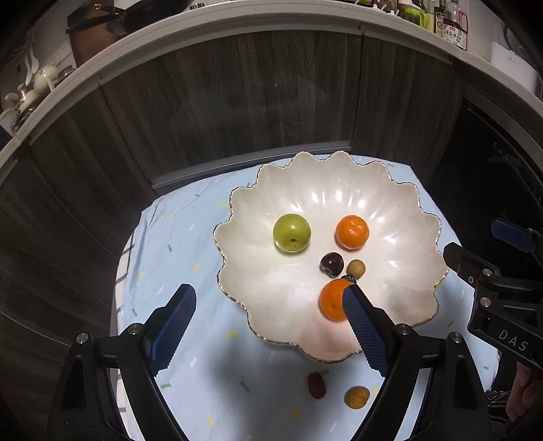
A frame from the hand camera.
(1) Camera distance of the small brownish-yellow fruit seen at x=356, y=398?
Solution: About 15.2 cm.
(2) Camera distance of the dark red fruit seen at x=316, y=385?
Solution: About 17.4 cm.
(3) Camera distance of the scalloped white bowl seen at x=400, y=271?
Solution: About 23.7 cm.
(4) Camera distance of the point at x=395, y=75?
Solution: About 35.0 cm.
